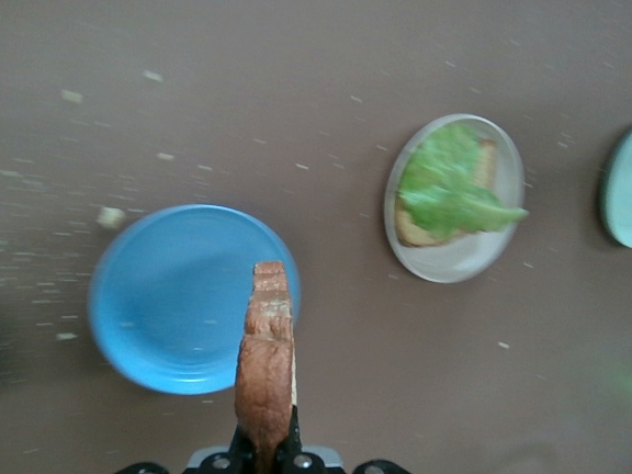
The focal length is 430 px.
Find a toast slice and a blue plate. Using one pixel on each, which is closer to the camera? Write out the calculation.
Toast slice: pixel (414, 236), depth: about 49.5 cm
Blue plate: pixel (169, 293), depth: about 42.5 cm
Comparison: 42.5 < 49.5
Closer: blue plate
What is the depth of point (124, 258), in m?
0.39
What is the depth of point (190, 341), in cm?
44.8
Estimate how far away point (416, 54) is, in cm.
45.9
